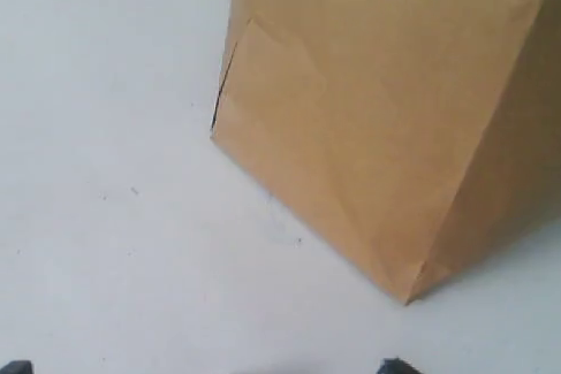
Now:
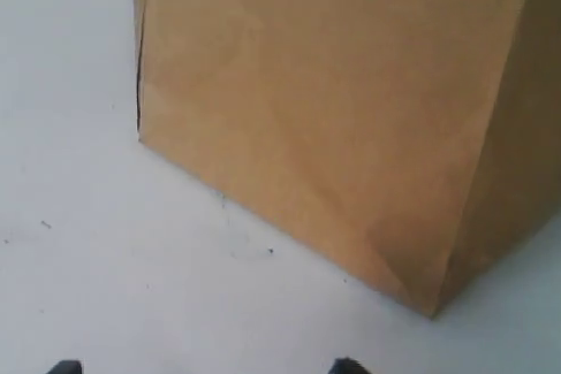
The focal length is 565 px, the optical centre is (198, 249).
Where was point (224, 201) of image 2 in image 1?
[269, 197]
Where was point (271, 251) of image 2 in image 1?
[299, 240]
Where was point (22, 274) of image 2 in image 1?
[113, 226]
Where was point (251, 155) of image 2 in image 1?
[299, 170]
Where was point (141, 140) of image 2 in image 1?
[212, 138]
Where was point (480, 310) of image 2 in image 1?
[439, 305]
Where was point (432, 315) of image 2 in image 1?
[405, 303]
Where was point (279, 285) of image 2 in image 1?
[302, 266]
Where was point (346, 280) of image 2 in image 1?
[350, 269]
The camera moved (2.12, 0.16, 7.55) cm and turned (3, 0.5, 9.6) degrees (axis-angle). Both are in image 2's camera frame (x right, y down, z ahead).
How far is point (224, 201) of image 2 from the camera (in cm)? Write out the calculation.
In image 1: (269, 197)
Lens distortion: small
With the camera's turn undone = (269, 197) rotated by (-3, -0.5, -9.6) degrees = (257, 216)
Disparity in x = 257 − 224 = 33 px
Pixels from centre = 257 − 198 = 59 px
Depth = (focal length × move right − pixels from centre × move ahead) / disparity = (565 × 2.12 − 59 × 7.55) / 33 = (1197.8 − 445.45) / 33 = 752.35 / 33 = 22.8 cm
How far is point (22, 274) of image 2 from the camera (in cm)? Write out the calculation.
In image 1: (113, 226)
Lens distortion: small
With the camera's turn undone = (113, 226) rotated by (-3, -0.5, -9.6) degrees = (108, 270)
Disparity in x = 108 − 22 = 86 px
Pixels from centre = 108 − 198 = -90 px
Depth = (focal length × move right − pixels from centre × move ahead) / disparity = (565 × 2.12 − (-90) × 7.55) / 86 = (1197.8 − (-679.5)) / 86 = 1877.3 / 86 = 21.8 cm
